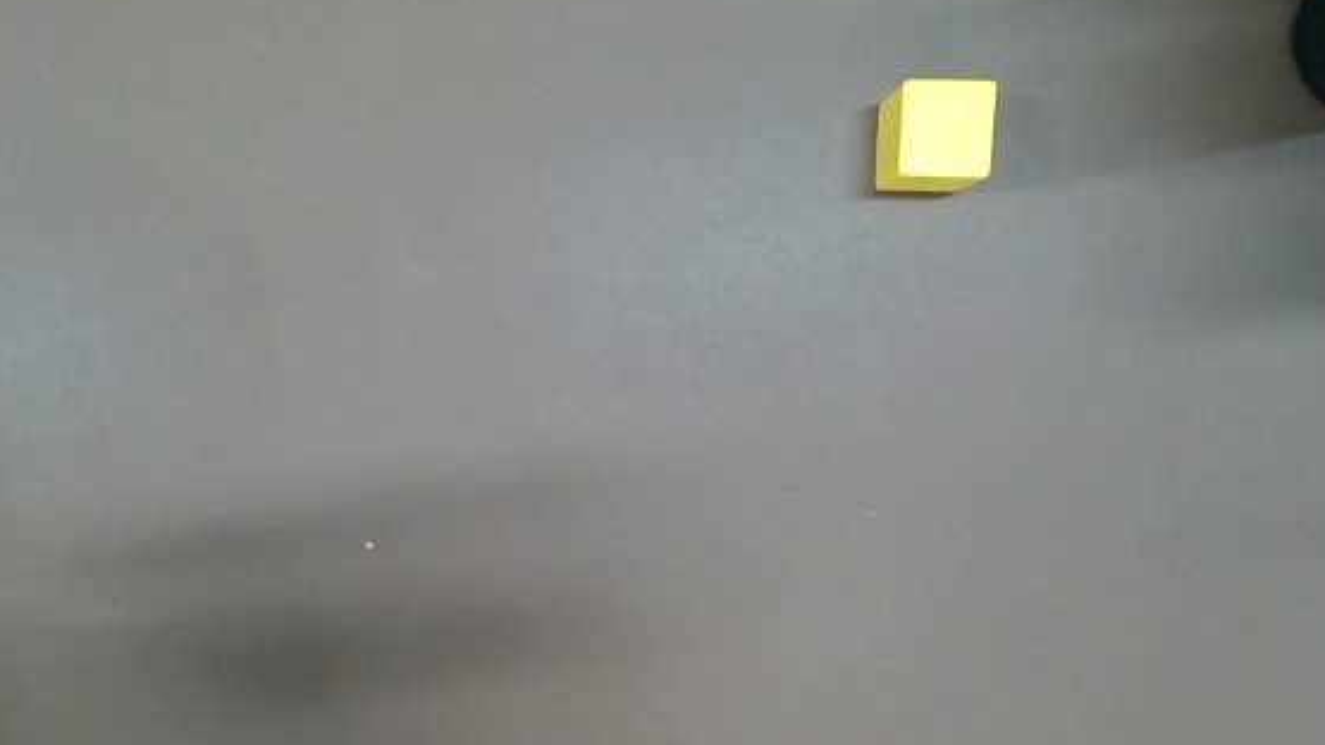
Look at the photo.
I want to know how far the yellow block is from the camera. -> Approximately 486 millimetres.
Width across the yellow block, please. -> Approximately 58 millimetres.
